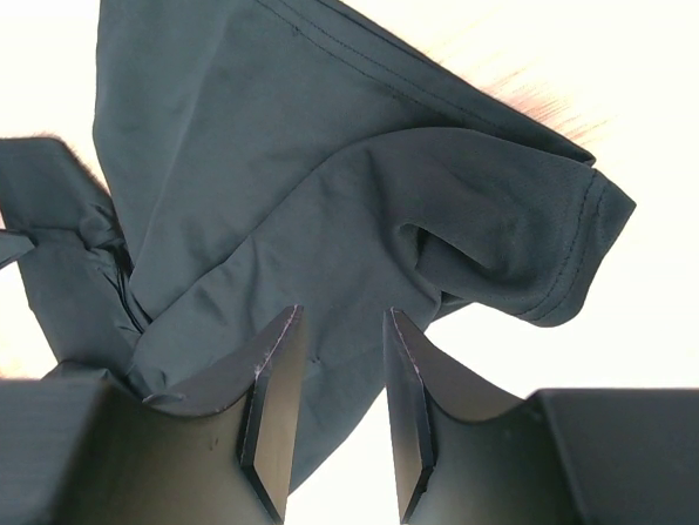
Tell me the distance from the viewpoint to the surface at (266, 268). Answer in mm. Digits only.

295

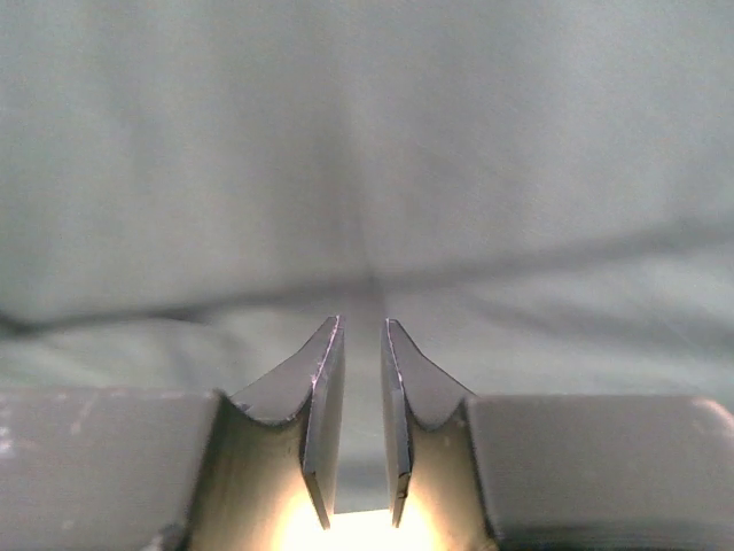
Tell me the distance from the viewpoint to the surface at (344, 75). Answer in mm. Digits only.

153

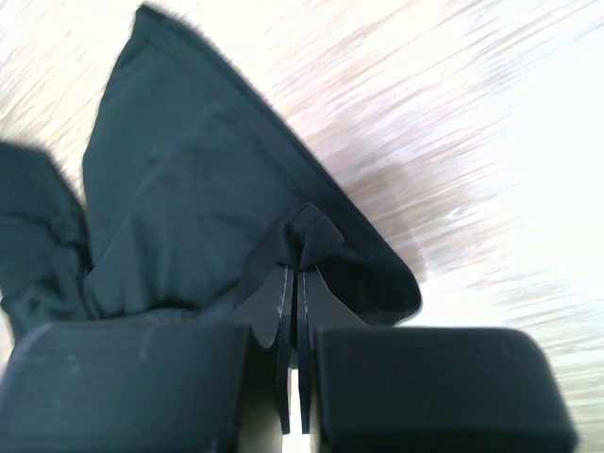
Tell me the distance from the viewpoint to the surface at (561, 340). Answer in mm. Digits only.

210

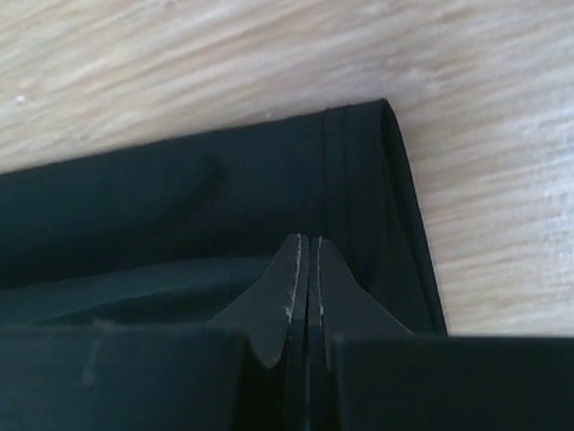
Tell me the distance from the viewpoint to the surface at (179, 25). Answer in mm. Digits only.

188

